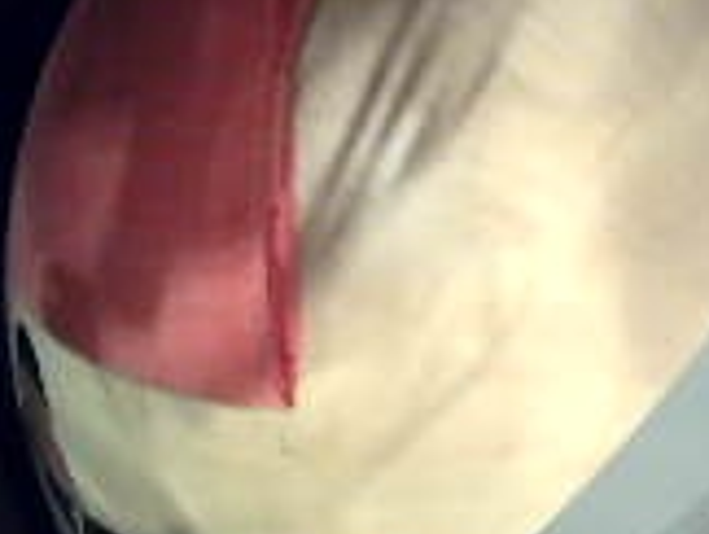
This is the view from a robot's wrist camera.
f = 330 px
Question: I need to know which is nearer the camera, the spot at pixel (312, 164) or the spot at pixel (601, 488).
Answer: spot at pixel (312, 164)

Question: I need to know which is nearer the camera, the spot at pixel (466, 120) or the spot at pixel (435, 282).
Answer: spot at pixel (466, 120)

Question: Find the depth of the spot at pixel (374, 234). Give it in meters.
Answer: 0.106

